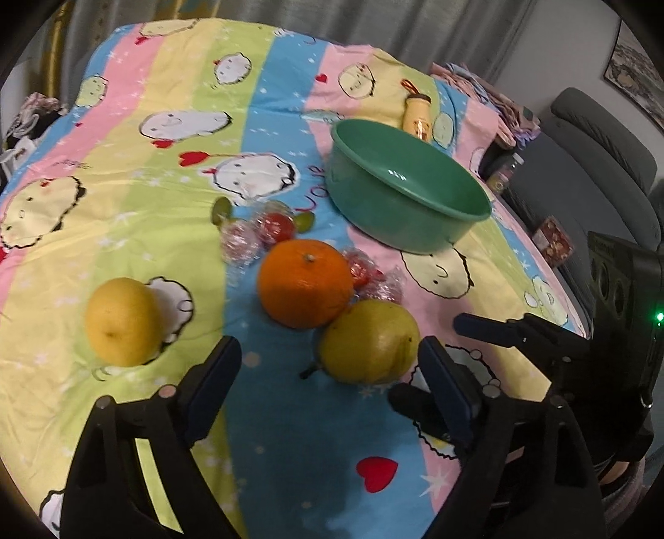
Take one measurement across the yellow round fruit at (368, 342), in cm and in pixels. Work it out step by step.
True size ≈ 5.1 cm
Endpoints: (367, 384), (371, 299)
Size in the image = sqrt((371 - 367)^2 + (384 - 299)^2) = 85 px
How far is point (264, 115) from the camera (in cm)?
41.8
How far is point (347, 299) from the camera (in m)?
0.168
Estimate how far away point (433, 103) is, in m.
0.541
